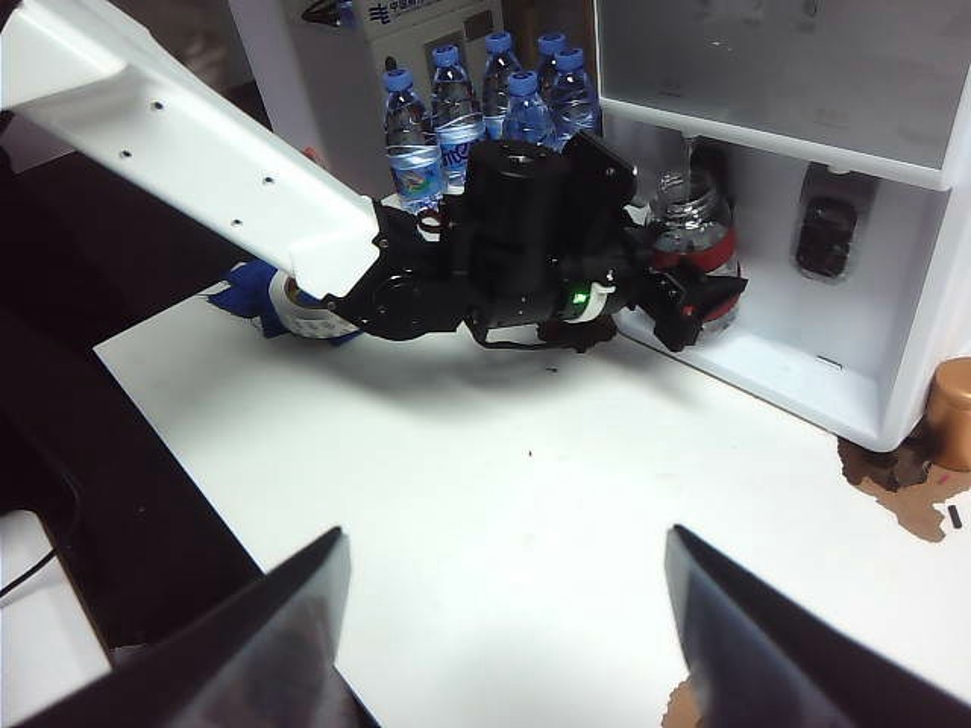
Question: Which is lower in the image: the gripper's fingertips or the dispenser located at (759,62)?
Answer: the gripper's fingertips

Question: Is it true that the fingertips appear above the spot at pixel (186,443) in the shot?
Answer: no

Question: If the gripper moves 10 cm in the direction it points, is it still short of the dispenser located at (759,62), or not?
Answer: yes

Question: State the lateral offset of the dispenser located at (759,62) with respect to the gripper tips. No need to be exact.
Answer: right 0.15 m

